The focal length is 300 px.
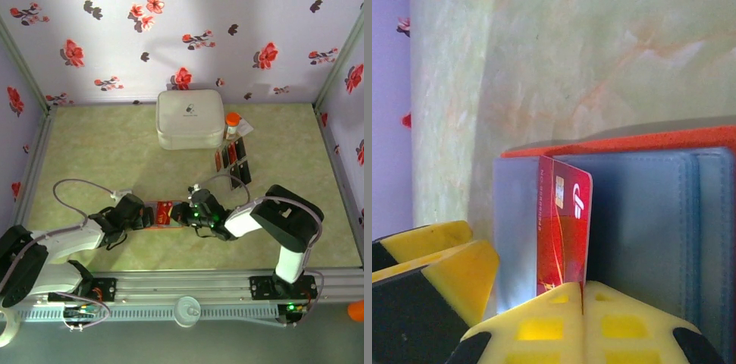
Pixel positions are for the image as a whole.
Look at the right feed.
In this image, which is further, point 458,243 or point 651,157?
point 458,243

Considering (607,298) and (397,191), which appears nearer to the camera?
(607,298)

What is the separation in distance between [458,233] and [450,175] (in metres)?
0.076

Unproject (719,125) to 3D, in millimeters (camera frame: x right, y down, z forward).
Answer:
(41, -14, 70)

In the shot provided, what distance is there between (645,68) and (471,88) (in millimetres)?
176

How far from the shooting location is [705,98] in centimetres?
7.4

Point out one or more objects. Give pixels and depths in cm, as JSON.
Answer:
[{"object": "red card", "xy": [563, 227], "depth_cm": 10.9}]

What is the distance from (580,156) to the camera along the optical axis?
111 millimetres

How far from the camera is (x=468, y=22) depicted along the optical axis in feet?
0.785

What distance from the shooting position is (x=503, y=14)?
7.14 inches

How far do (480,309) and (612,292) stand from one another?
74 mm

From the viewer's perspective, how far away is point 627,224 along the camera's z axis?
3.46 inches

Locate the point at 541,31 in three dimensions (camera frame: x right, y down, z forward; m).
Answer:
(-0.006, -0.073, 0.143)

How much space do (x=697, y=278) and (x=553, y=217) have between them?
0.060 m

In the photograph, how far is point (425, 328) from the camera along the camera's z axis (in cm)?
11.8

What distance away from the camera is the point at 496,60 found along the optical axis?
0.192m

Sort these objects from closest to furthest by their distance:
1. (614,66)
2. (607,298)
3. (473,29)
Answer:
(607,298) → (614,66) → (473,29)

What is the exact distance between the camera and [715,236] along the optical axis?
68mm
